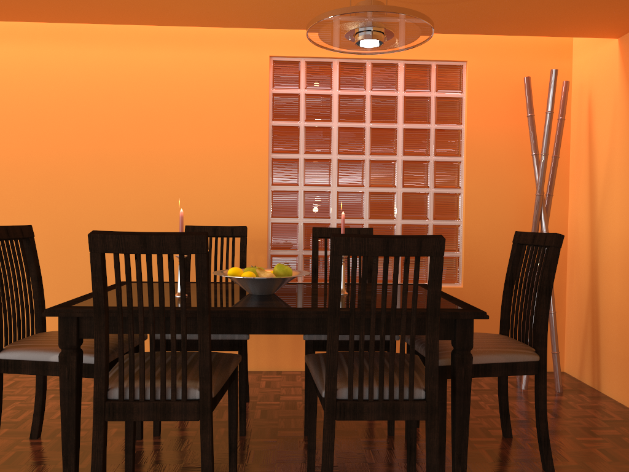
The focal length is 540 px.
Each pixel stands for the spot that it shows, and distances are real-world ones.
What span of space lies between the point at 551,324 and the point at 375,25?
176 cm

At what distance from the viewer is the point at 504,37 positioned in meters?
2.99

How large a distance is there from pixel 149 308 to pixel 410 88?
7.03 feet

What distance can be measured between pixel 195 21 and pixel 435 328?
5.94ft

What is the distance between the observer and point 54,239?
2923 mm

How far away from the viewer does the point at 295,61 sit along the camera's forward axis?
117 inches

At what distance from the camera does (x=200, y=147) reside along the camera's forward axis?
2940 mm

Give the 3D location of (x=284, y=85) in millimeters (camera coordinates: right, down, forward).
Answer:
(-166, -822, 2968)

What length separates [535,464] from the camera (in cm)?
188

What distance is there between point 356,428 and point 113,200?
174cm

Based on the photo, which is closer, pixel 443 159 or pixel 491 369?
pixel 491 369

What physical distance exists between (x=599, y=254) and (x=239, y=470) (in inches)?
79.8

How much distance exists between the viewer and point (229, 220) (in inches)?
116

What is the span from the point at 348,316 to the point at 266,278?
34 cm

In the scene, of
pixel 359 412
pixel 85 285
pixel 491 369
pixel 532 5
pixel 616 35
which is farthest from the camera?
pixel 85 285

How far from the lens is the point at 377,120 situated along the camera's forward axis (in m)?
2.99

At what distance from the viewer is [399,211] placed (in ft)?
9.91

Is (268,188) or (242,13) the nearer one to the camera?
(242,13)

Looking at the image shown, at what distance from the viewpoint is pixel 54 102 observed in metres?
2.90

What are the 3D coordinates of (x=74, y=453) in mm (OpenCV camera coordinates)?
(-691, 624, 1564)

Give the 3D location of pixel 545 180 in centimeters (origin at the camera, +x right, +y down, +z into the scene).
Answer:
(128, -31, 303)

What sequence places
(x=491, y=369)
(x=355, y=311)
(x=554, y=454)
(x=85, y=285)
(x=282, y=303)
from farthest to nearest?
(x=85, y=285) > (x=554, y=454) > (x=491, y=369) > (x=282, y=303) > (x=355, y=311)

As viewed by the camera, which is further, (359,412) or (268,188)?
(268,188)
